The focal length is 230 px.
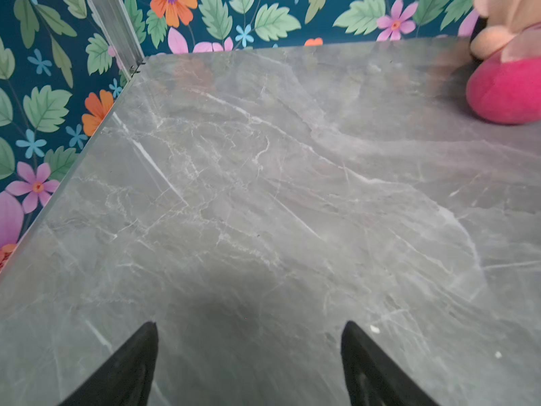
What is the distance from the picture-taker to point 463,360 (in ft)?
0.488

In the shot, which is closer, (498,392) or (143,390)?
(143,390)

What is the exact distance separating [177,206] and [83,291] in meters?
0.099

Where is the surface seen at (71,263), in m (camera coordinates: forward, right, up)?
(0.183, -0.176, -0.050)

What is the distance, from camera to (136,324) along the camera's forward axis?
15.7 centimetres

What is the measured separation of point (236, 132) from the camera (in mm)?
276

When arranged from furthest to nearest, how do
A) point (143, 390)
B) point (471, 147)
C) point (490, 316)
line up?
point (471, 147)
point (490, 316)
point (143, 390)

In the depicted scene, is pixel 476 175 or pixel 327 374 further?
pixel 476 175

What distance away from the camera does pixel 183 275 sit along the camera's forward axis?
17.8 centimetres

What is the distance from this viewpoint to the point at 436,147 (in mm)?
252

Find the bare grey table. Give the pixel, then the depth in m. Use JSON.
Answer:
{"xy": [255, 193], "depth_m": 0.223}

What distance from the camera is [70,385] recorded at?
0.137 m

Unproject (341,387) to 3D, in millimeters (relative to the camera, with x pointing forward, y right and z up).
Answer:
(140, 42, -104)

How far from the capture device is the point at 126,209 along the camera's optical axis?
0.705ft

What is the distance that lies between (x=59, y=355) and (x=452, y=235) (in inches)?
12.18

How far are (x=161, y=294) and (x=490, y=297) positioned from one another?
236mm

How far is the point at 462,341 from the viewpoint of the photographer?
155 mm

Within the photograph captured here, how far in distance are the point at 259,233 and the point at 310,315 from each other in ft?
0.237
